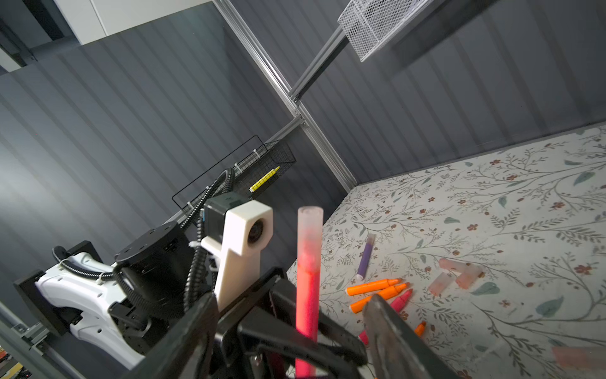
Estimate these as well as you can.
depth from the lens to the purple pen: 48.4 centimeters.
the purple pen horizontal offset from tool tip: 16.7 centimeters to the right.
